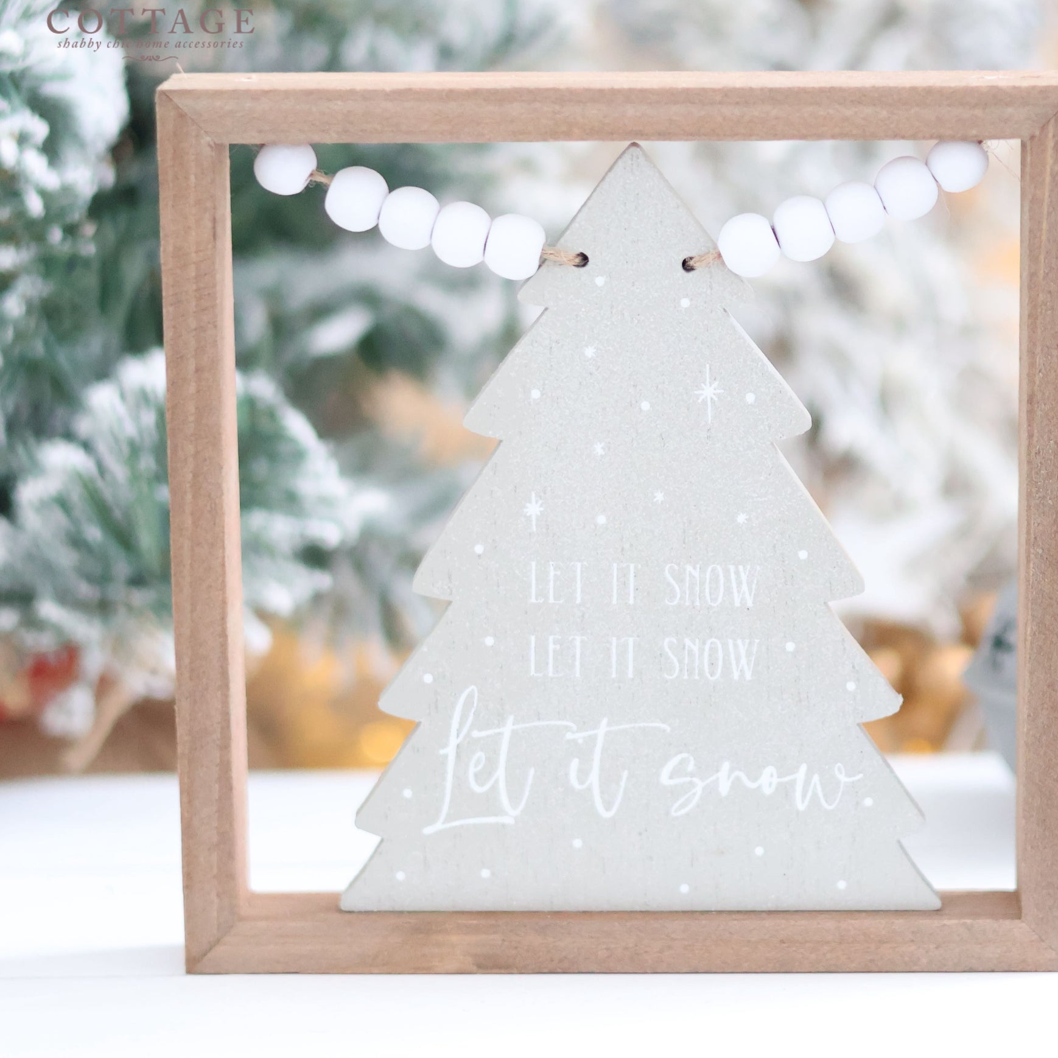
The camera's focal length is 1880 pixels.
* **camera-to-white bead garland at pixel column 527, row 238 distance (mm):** 416
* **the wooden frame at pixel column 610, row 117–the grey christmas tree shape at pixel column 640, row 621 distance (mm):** 112
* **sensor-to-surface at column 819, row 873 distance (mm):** 422
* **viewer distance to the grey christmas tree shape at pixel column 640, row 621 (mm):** 422
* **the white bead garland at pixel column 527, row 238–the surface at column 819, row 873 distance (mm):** 156
